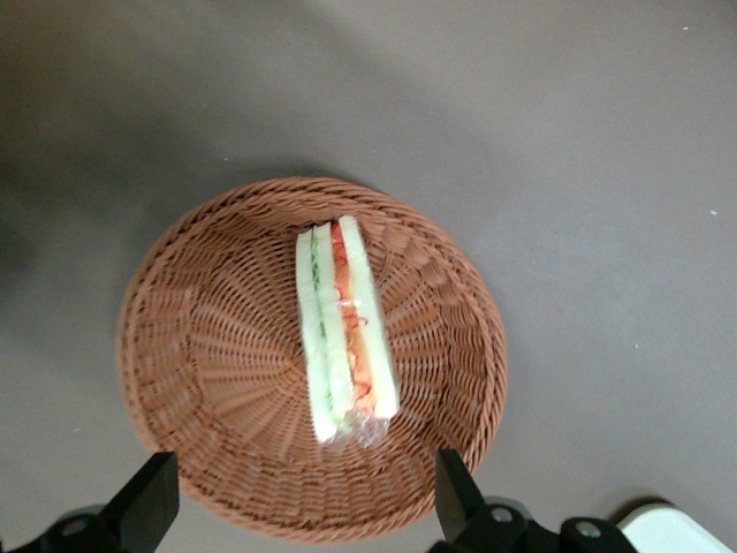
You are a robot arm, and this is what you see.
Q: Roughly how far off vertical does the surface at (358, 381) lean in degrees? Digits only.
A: 51
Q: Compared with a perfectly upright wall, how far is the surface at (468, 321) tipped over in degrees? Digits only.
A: 26
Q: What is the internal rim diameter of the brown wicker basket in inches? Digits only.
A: 10.9
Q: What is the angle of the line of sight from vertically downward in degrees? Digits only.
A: 13
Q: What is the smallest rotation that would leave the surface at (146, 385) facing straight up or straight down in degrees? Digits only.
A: 61
